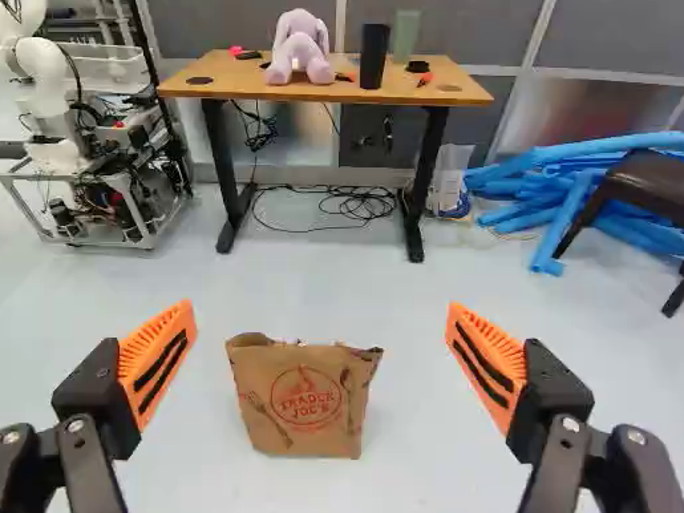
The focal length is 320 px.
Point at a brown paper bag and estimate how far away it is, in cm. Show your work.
Position in the image: (300, 391)
Edge pixels: (238, 390), (365, 406)
Span in the image = sqrt((365 - 238)^2 + (406 - 390)^2) = 128 px
Actual span ≈ 31.0 cm
Depth = focal length * actual span / span in the image = 320 * 31.0 / 128 = 77.5 cm
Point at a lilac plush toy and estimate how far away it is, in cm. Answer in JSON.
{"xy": [300, 45], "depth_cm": 96.2}
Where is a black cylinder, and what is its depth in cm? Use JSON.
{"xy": [375, 37], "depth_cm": 93.5}
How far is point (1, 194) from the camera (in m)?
1.805
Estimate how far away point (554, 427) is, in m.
0.104
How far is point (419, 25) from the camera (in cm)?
121.3
